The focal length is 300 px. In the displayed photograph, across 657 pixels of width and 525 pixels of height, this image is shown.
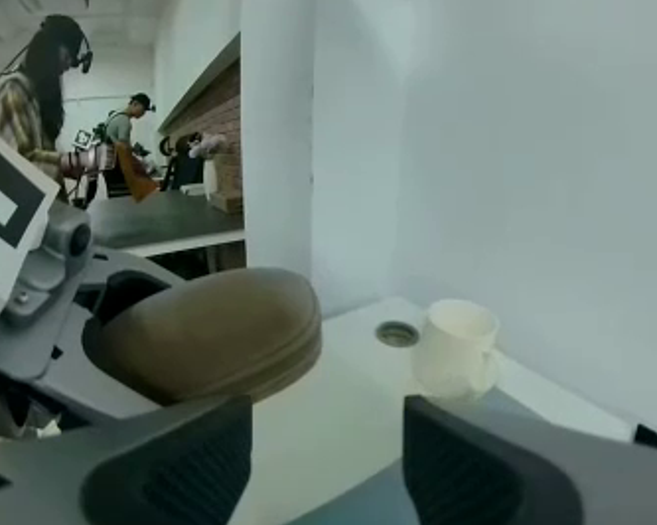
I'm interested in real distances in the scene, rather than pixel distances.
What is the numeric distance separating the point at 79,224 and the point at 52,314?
4.5 cm

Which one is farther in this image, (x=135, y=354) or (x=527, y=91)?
(x=527, y=91)

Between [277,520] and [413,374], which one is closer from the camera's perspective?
[277,520]

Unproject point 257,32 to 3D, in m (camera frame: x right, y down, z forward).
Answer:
(-0.161, -0.523, 0.559)

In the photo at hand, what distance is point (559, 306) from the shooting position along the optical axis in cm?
36.2

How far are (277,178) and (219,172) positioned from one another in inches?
41.97

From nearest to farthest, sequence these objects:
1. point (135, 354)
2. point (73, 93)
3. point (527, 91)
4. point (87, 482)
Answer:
point (87, 482) → point (135, 354) → point (527, 91) → point (73, 93)

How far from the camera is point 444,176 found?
48.3cm

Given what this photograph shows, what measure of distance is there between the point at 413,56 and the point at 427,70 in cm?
4.5

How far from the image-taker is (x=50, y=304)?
0.329ft

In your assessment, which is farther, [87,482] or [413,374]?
[413,374]

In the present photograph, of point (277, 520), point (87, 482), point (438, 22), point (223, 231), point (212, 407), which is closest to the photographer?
point (87, 482)

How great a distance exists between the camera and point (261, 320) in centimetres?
14.4

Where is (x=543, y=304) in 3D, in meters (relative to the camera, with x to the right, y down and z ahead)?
(0.315, 0.065, 0.382)

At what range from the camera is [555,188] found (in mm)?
338

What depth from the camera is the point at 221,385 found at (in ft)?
0.427

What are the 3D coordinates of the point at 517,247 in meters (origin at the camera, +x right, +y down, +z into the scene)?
(0.283, -0.020, 0.402)

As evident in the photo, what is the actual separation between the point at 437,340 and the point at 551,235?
223 millimetres

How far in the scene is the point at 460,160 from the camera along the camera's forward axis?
449mm

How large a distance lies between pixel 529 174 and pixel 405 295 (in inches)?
13.56

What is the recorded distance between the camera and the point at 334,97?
443 millimetres

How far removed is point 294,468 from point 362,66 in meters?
0.571

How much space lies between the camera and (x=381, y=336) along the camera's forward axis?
1.522 ft
